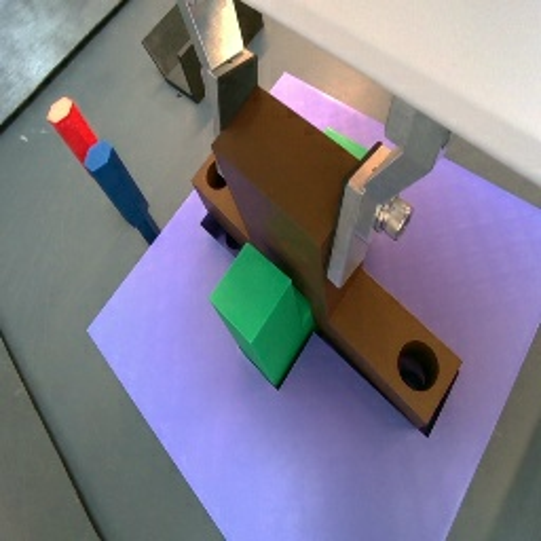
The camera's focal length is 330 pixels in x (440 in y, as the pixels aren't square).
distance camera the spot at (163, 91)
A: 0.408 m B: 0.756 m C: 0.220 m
A
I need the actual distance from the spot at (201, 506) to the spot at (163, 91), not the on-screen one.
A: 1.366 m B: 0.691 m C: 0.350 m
C
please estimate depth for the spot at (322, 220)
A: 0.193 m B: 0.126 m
B
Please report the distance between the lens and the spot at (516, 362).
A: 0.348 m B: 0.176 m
B
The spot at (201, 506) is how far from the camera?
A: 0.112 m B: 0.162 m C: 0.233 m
C
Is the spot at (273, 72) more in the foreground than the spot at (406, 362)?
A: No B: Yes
A
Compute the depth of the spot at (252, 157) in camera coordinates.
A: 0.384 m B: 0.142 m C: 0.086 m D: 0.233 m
B
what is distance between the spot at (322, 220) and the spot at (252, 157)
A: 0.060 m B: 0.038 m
B
